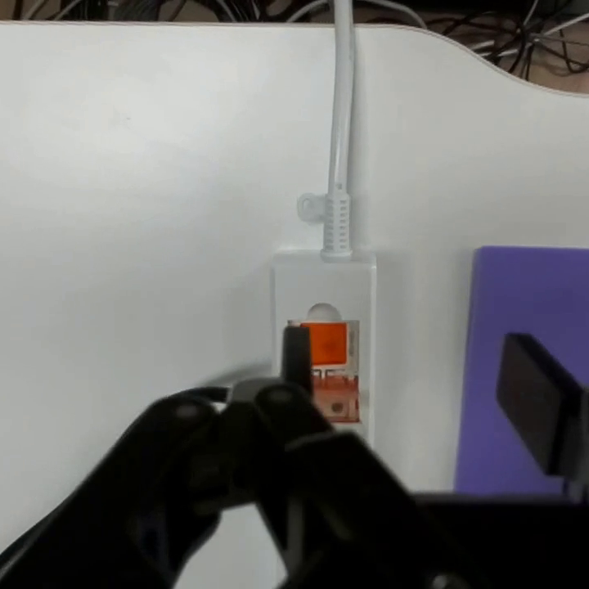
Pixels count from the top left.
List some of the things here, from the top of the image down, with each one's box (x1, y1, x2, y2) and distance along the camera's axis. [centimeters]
- small white plastic part: [297, 194, 326, 223], 29.0 cm
- small white plastic part: [271, 251, 376, 447], 26.7 cm
- white power strip: [272, 251, 376, 447], 26.7 cm

